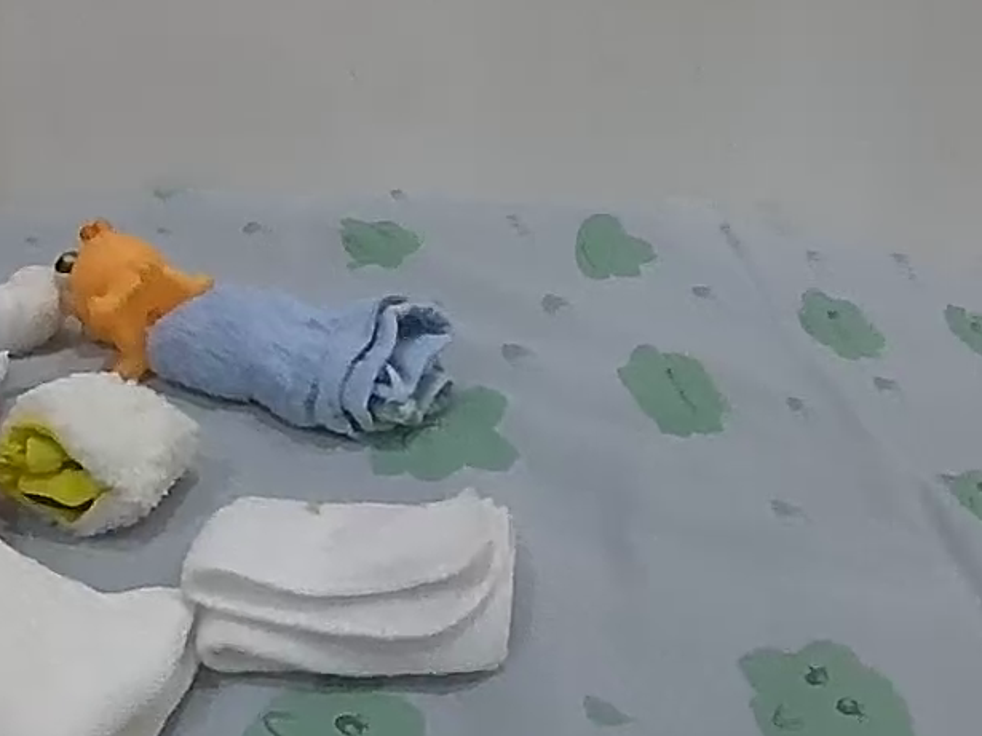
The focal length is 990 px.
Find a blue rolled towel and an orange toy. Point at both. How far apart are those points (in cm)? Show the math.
Blue rolled towel: at (304, 358), depth ≈ 34.7 cm
Orange toy: at (128, 278), depth ≈ 37.7 cm
Difference in the image plane ≈ 8.3 cm
Depth difference = 37.7 - 34.7 = 3.0 cm
Distance = √(difference in the image plane² + depth difference²) = √(8.3² + 3.0²) = 8.8 cm
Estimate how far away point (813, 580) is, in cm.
28.3
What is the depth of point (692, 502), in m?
0.32
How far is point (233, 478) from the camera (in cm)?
33.1
